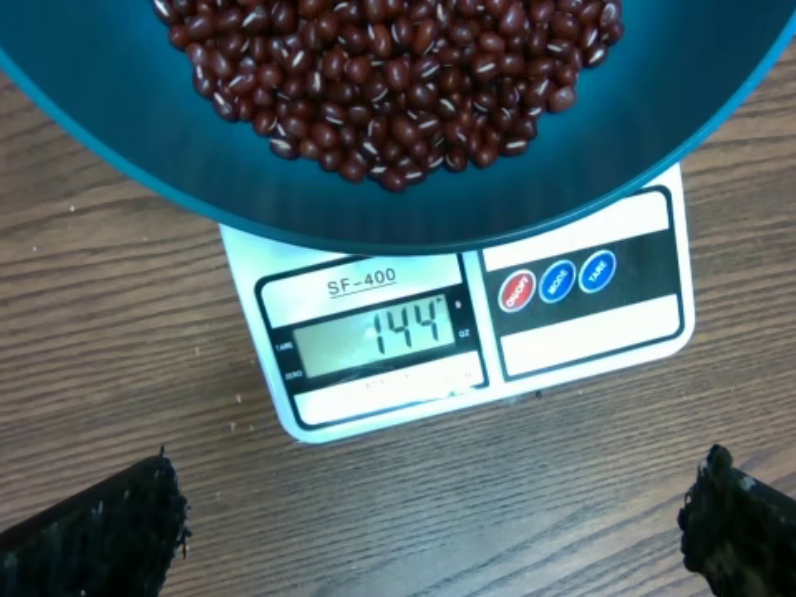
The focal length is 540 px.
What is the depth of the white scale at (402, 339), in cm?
18.7
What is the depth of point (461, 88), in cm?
14.8
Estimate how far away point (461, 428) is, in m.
0.21
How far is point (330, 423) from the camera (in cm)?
18.9
